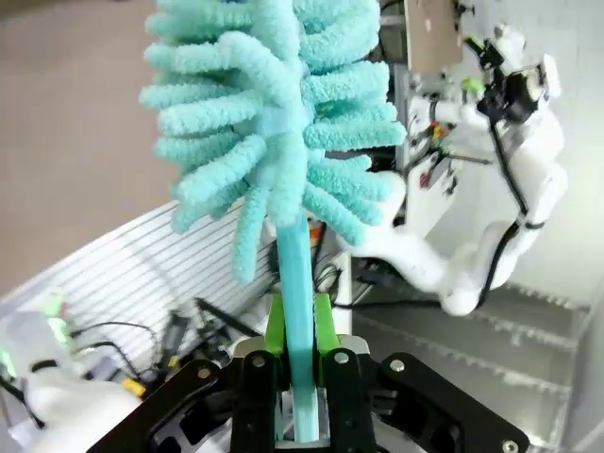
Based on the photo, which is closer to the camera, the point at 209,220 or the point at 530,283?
the point at 209,220

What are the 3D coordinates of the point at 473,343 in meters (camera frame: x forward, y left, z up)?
(2.915, -1.636, -1.077)

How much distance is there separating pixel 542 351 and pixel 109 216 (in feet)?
11.752

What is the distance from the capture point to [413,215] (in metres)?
2.043

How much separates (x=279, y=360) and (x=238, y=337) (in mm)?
934

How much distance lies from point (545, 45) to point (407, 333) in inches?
119.37

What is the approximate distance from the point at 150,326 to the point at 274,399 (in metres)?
0.848

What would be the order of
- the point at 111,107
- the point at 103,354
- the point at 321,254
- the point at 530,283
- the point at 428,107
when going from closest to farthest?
the point at 111,107
the point at 103,354
the point at 321,254
the point at 428,107
the point at 530,283

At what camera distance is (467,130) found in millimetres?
2648

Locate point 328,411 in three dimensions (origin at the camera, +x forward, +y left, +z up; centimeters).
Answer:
(8.6, -0.7, -5.0)

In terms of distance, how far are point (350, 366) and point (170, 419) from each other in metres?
0.057

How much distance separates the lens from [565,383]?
88.54 inches

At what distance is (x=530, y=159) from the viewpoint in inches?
21.82

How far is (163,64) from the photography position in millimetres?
85

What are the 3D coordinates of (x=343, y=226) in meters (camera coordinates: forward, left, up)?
(0.103, -0.012, 0.002)

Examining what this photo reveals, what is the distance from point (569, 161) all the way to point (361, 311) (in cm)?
260.0

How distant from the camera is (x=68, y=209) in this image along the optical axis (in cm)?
46.9

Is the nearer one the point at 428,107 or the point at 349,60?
the point at 349,60

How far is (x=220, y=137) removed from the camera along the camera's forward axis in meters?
0.093

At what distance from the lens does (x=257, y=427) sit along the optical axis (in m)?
0.079

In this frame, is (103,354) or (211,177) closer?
(211,177)

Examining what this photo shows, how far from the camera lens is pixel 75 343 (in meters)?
0.594

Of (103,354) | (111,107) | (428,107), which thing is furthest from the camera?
(428,107)
